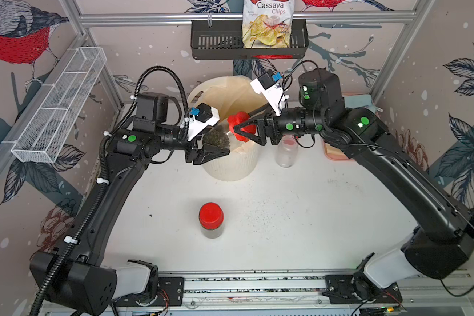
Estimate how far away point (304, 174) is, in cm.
100.8
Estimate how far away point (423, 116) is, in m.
0.947
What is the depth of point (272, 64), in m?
1.157
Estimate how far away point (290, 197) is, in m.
0.938
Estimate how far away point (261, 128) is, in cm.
54.3
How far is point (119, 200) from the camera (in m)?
0.463
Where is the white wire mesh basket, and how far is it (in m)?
(59, 101), 0.811 m
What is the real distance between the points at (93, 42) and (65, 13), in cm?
13.7
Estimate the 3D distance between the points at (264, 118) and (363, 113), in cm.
18.1
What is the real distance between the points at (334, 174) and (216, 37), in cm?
67.7
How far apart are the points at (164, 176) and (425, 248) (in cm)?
79.7
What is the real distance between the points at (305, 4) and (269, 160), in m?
0.594
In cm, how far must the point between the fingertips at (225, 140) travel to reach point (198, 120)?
12.6
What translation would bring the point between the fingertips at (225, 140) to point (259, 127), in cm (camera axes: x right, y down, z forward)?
7.4, -3.5, -12.4
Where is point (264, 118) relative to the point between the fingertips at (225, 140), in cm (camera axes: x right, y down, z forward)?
8.4, -5.2, -13.5
